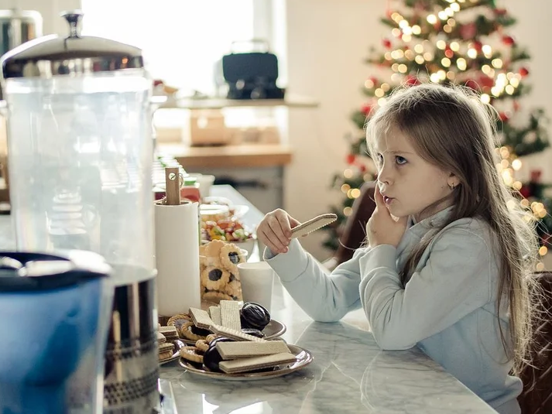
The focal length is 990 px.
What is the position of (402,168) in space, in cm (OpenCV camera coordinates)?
(21, -6, 166)

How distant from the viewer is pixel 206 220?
6.87ft

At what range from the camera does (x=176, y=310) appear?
1.57 m

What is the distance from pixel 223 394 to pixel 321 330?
0.38m

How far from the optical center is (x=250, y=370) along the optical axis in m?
1.30

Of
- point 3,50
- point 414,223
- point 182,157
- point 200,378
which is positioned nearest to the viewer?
point 200,378

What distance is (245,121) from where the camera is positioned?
5.32m

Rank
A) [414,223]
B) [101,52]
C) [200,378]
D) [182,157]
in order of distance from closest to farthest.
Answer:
[101,52] < [200,378] < [414,223] < [182,157]

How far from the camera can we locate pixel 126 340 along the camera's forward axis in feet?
3.20

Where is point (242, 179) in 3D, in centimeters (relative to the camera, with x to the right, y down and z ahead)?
(-17, -14, 508)

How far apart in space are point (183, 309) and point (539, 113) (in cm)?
383

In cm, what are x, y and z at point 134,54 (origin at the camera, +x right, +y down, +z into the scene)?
(-16, -17, 113)

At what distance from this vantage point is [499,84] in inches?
185

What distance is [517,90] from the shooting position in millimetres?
4701

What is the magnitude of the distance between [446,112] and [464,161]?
9cm

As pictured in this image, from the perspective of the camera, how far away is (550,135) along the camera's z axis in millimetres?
5187

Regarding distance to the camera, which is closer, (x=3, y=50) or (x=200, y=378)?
(x=200, y=378)

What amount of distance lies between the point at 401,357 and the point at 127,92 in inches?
22.1

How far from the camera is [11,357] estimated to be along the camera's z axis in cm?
85

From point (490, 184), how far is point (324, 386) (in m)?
0.55

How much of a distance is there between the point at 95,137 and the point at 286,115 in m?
3.93

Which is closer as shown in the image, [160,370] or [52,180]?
[52,180]

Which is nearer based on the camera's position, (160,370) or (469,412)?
(469,412)
